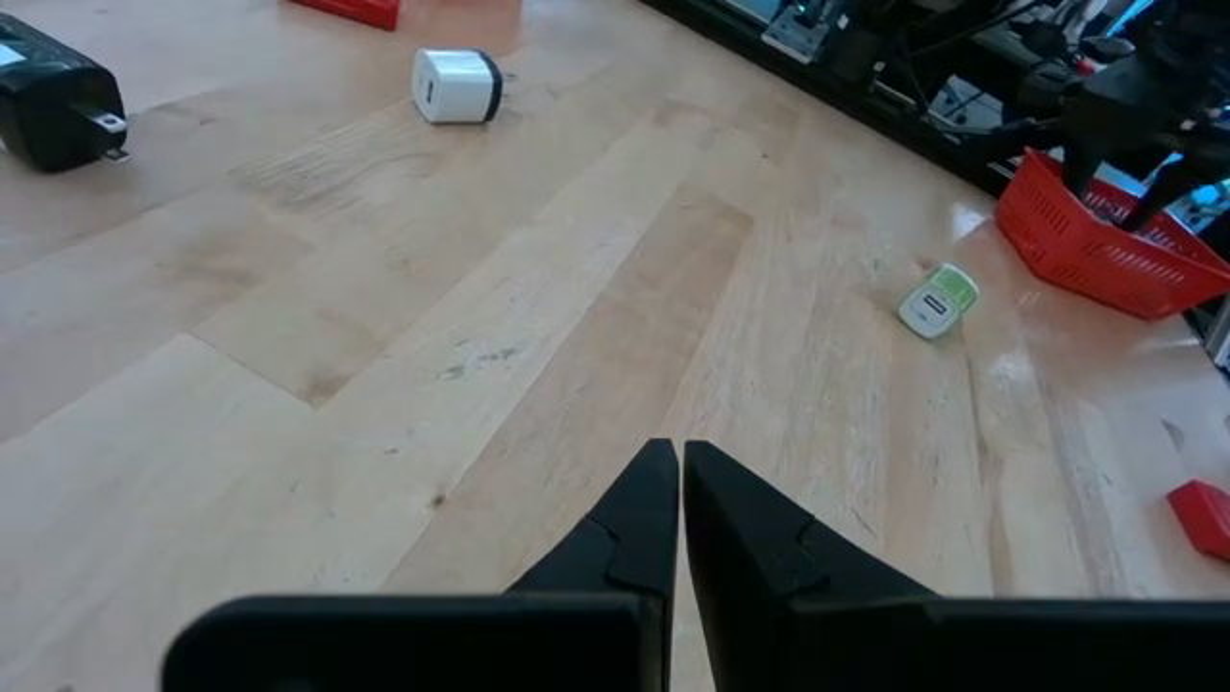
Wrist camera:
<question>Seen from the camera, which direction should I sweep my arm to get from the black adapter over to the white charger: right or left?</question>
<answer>right</answer>
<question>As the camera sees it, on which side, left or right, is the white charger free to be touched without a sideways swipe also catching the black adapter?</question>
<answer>right</answer>
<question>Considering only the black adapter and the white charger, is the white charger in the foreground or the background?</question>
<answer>the background</answer>
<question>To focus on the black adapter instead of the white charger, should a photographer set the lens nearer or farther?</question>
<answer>nearer</answer>
